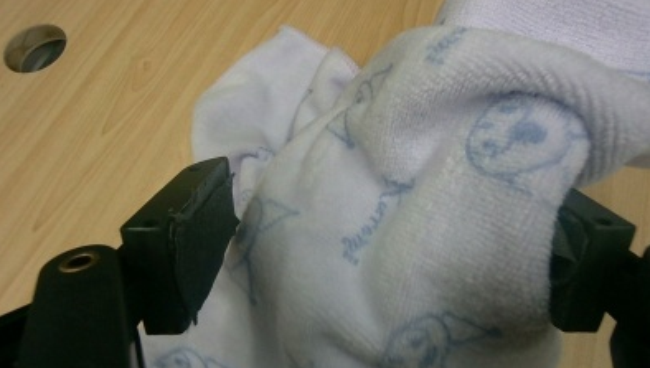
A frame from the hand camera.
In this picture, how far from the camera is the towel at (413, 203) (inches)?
3.3 in
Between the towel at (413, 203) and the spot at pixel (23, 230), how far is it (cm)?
26.4 cm
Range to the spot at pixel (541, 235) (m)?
0.073 m
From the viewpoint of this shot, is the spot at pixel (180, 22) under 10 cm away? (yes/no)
no
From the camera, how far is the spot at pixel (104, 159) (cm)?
25.0 cm
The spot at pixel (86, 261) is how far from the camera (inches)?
2.7 in
